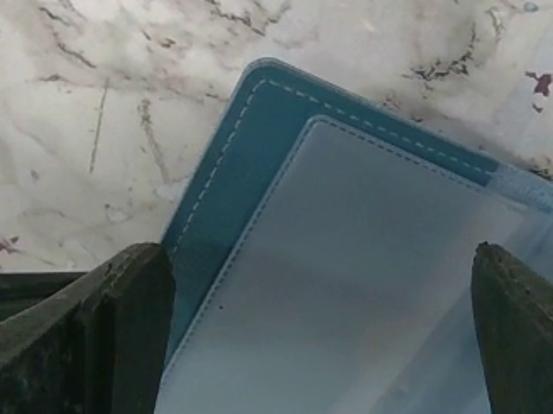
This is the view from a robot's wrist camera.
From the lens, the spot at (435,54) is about 6.8 inches away.
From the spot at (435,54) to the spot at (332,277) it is 2.4 inches.
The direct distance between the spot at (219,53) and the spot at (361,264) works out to 3.3 inches.
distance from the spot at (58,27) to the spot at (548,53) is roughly 6.2 inches
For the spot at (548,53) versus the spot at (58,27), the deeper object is the spot at (58,27).
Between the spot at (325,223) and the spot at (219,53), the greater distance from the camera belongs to the spot at (219,53).
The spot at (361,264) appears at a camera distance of 6.1 inches.
